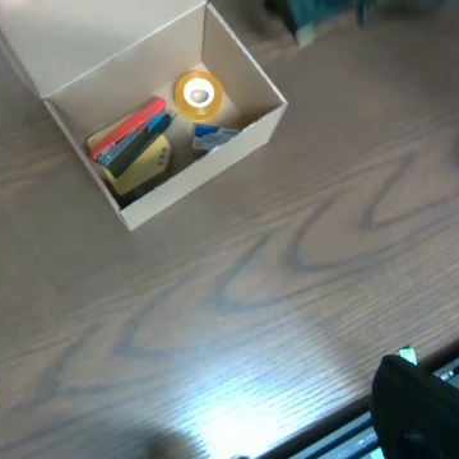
If the lid gets towed away from the middle of the image, which side goes last, left or right? -> right
Gust hitting the lid on its outward-facing side: would it move left or right in the photo? -> right
